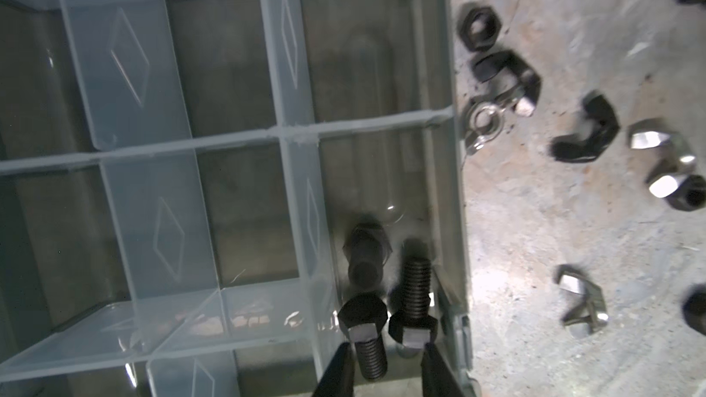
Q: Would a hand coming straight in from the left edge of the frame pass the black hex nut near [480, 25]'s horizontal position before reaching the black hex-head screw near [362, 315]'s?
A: no
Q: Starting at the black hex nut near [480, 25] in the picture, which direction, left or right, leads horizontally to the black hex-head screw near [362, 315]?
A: left
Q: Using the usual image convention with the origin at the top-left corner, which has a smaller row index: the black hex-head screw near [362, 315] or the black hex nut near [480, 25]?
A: the black hex nut
